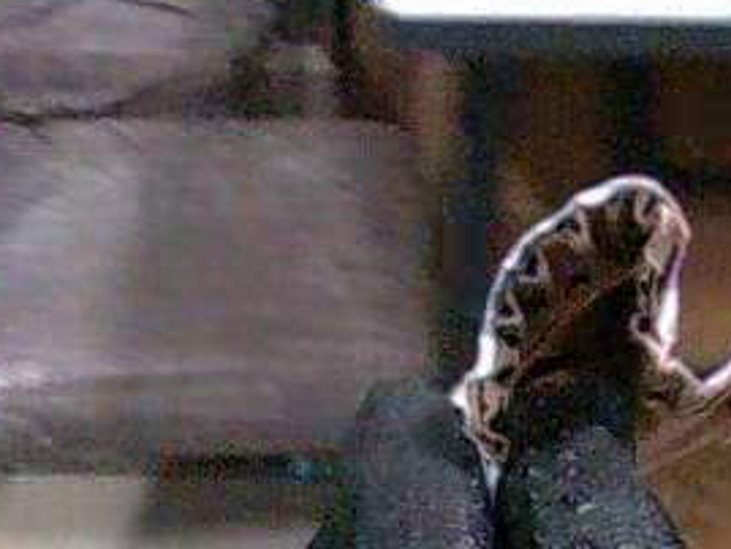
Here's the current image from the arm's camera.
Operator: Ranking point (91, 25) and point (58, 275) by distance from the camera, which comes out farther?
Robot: Point (91, 25), by depth.
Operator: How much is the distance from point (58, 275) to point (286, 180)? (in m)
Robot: Best guess: 0.210 m.
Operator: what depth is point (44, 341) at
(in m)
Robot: About 0.743 m.
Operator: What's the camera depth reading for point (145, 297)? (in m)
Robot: I'd say 0.788 m.
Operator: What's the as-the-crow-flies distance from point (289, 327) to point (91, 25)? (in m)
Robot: ~0.613 m
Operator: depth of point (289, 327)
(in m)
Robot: Close to 0.753 m.
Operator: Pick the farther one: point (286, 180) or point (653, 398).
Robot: Point (286, 180) lies farther out.
